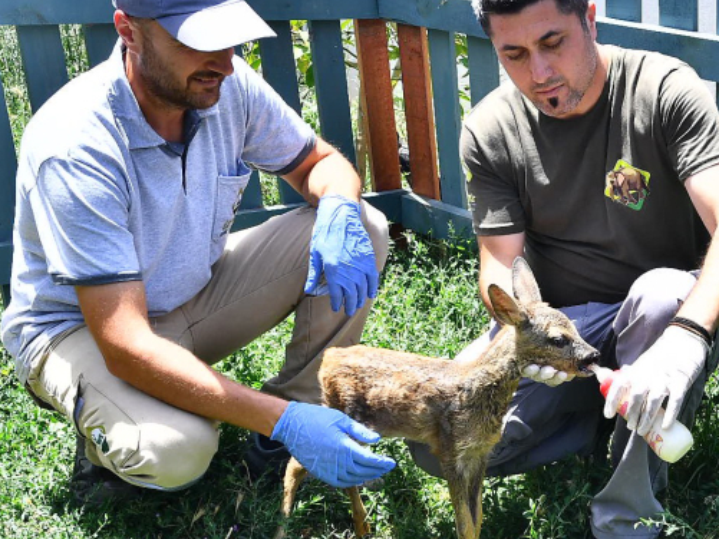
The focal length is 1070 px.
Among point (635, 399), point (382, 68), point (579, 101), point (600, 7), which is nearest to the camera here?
point (635, 399)

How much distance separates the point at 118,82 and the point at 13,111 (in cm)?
401

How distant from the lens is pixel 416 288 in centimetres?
576

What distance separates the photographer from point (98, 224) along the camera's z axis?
3827mm

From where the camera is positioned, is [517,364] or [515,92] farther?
[515,92]

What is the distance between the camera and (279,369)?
511 cm

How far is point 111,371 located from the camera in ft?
13.1

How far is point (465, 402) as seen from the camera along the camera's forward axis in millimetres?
3692

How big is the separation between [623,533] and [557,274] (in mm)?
1082

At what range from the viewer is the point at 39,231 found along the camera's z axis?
395 cm

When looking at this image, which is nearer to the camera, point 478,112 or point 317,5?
point 478,112

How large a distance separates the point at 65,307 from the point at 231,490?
1.00 m

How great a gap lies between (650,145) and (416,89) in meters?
2.50

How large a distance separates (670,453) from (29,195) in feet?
8.13

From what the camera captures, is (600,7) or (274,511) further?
(600,7)

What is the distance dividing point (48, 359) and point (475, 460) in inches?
68.6

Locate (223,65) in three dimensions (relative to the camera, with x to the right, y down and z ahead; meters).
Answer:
(-0.50, -0.75, 3.94)

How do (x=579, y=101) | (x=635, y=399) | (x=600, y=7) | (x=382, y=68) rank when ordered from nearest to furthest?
(x=635, y=399), (x=579, y=101), (x=600, y=7), (x=382, y=68)

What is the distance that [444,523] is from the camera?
4.15 metres

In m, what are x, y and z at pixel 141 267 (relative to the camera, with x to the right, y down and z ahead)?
(-0.85, -0.01, 4.18)

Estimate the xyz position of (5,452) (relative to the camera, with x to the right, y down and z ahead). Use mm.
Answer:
(-1539, 795, 4699)

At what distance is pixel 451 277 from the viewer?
234 inches

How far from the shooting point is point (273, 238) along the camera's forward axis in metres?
4.70
